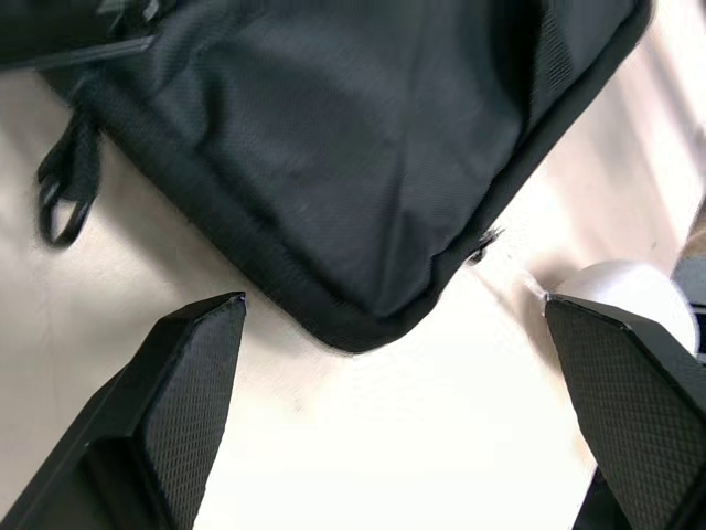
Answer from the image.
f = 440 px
[request] Please report the distance between the lens and the spot at (393, 175). In inches, please. Number only.
[reply] 5.4
[request] Compared with the spot at (414, 200), is the spot at (130, 402) closer to the camera?
[reply] yes
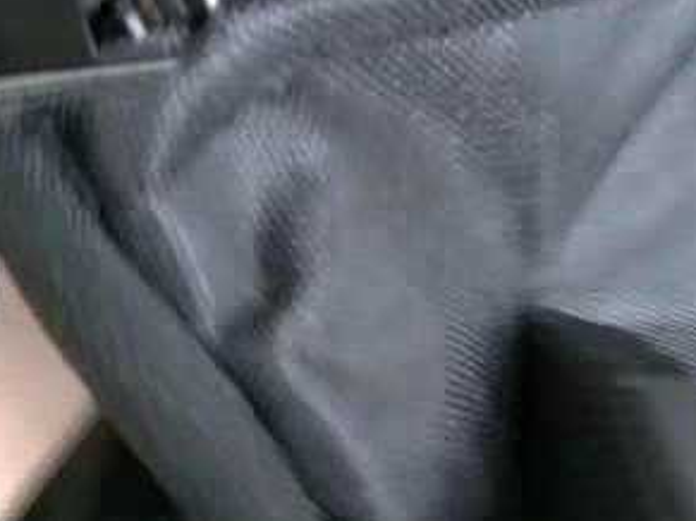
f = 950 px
[request] Please report the distance between the lens and the spot at (96, 70). In inches, please. Number only.
[reply] 2.6
[request] Compared with the spot at (646, 319), is the spot at (340, 335) closer to the camera?
[reply] yes
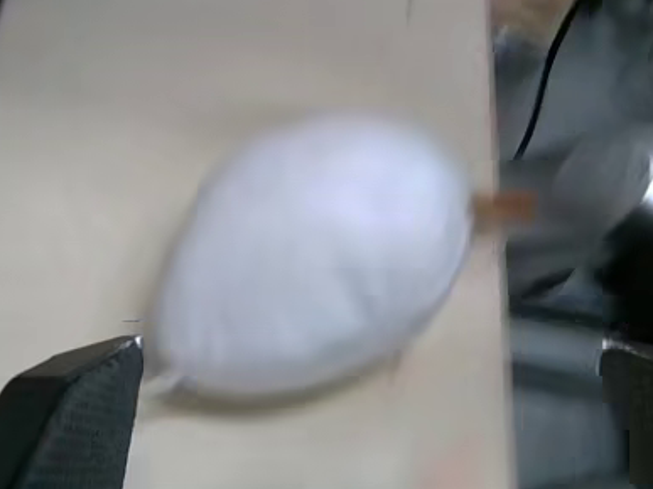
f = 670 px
[request] Please report the distance between the lens and the spot at (542, 287). In inches, please. Number only.
[reply] 19.3
[request] Compared with the spot at (431, 22), is the spot at (542, 243) closer to the camera?
[reply] no
